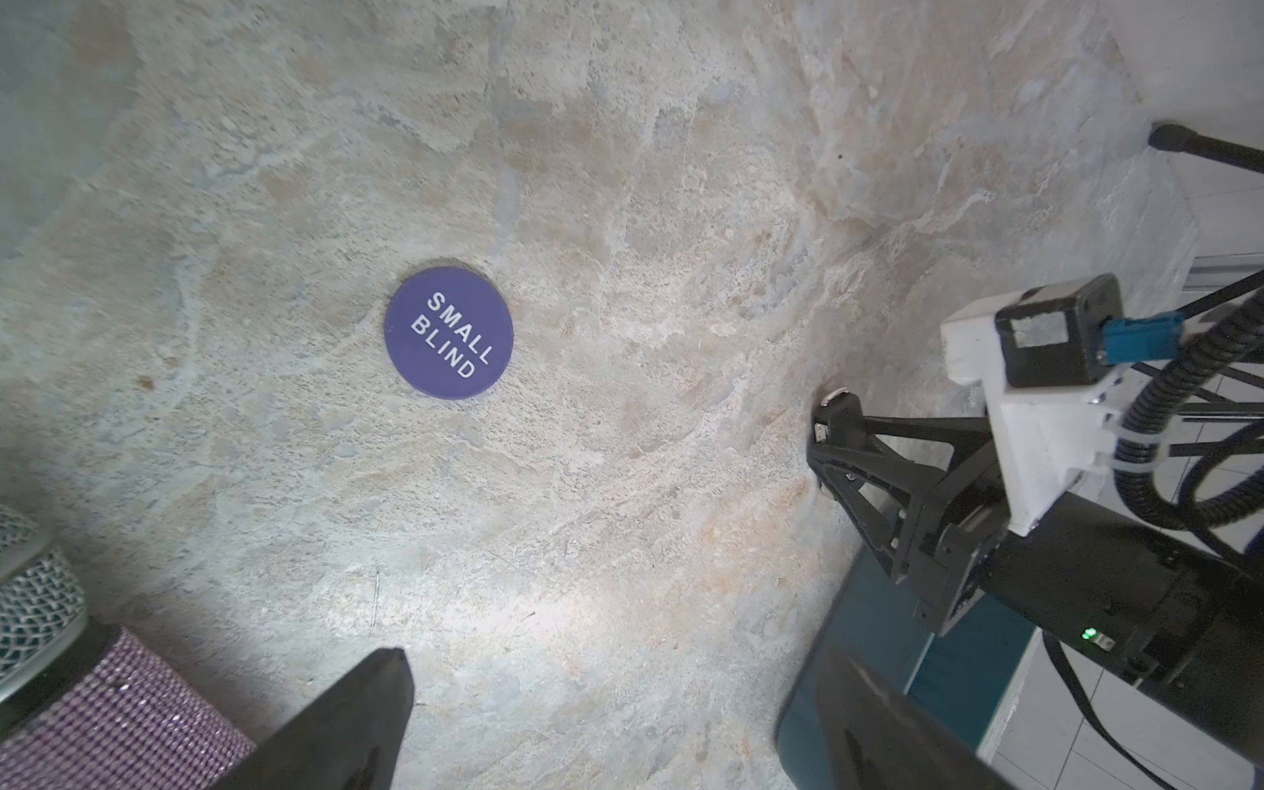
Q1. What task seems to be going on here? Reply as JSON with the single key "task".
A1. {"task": "using robot arms to pick up or move the small blind marker"}

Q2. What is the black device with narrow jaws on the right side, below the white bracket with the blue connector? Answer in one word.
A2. Gripper

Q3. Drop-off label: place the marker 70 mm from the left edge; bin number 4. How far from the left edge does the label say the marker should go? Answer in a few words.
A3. 70 mm

Q4. Confirm or deny: the purple disc at (447, 334) is wider than 3 in.
A4. no

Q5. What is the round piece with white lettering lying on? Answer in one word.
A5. Tabletop

